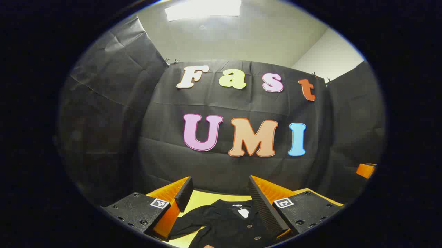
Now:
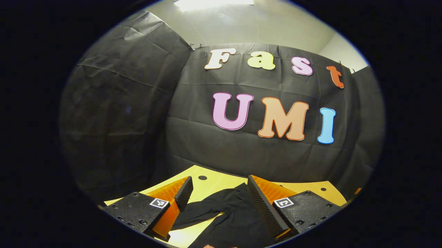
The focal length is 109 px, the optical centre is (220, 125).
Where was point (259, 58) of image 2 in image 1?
[230, 76]
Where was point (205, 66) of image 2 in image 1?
[177, 85]
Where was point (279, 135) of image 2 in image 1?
[250, 154]
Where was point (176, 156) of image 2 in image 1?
[151, 175]
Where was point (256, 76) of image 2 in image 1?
[226, 96]
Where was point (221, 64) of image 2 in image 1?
[193, 83]
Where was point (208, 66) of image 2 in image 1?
[180, 85]
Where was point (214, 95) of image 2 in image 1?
[185, 116]
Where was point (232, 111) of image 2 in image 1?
[202, 133]
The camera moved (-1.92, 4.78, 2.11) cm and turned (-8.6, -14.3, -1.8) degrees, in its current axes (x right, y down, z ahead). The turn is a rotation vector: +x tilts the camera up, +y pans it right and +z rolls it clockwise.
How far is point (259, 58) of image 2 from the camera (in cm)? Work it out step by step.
In image 1: (230, 76)
Lens distortion: too large to triangulate
Estimated depth ≈ 73.5 cm
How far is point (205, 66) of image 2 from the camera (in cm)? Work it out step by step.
In image 1: (177, 85)
Lens distortion: too large to triangulate
Estimated depth ≈ 90.1 cm
